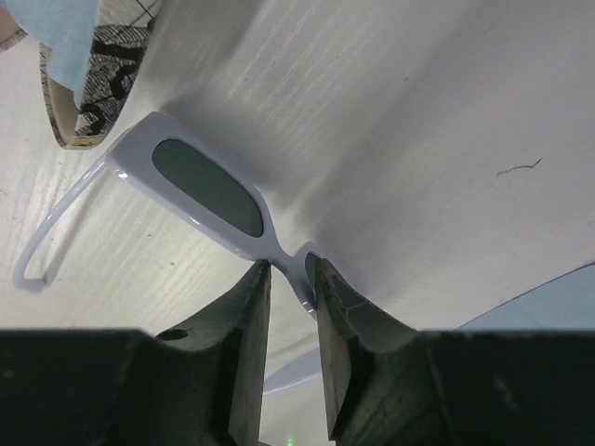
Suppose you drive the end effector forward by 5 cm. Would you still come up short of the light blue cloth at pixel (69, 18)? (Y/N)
N.
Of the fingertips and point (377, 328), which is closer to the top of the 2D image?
The fingertips.
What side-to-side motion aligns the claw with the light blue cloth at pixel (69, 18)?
0.061 m to the left.
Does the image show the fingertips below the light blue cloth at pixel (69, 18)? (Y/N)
Y.
